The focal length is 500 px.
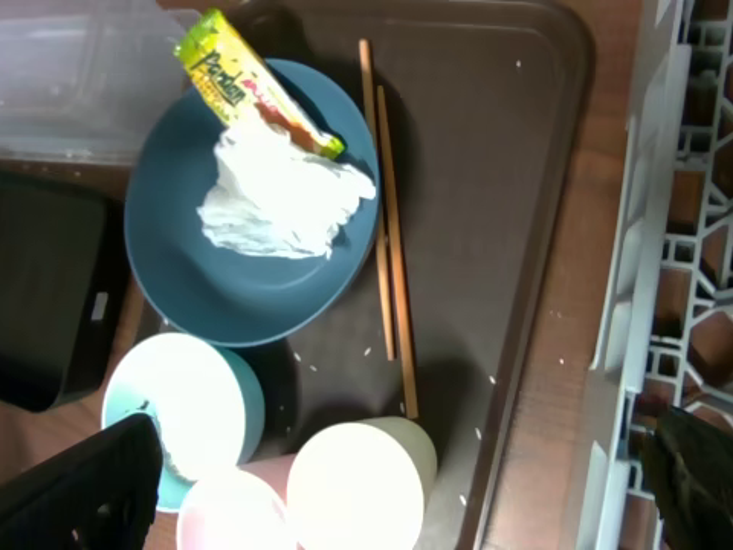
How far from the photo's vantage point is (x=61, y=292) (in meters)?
0.454

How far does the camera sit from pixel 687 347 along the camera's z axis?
279 mm

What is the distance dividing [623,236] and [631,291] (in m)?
0.043

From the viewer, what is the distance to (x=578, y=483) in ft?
0.888

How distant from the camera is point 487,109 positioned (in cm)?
33.9

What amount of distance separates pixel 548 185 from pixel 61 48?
470 mm

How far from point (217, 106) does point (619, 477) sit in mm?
335

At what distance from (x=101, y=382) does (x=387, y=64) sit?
351mm

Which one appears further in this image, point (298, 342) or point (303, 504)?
point (298, 342)

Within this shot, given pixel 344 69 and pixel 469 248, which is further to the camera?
pixel 344 69

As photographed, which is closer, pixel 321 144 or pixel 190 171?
pixel 321 144

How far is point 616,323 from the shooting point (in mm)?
245

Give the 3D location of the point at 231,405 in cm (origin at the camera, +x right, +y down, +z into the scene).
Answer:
(-9.2, 8.9, 34.5)

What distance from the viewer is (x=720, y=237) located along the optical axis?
10.72 inches

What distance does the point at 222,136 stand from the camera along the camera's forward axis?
37.1cm

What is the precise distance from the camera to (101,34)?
13.65 inches

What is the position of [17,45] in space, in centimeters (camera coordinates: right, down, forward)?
(-34.4, -22.8, 50.6)
